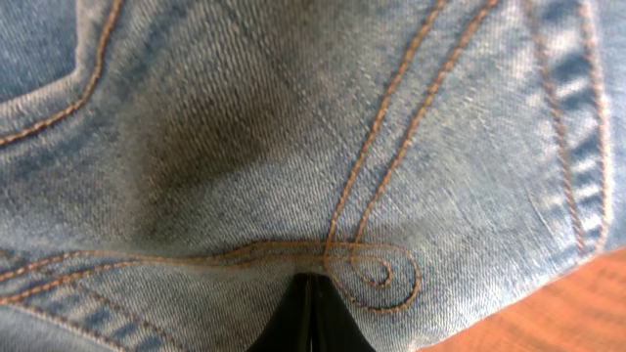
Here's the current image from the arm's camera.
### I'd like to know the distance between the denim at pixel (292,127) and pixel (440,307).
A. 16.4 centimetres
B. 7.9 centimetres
B

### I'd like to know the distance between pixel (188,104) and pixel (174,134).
1.0 centimetres

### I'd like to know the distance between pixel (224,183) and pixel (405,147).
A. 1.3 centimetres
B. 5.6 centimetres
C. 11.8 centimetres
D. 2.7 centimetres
B

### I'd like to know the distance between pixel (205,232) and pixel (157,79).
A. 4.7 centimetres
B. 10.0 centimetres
A

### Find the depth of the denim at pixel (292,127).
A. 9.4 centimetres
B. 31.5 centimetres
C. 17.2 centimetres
A

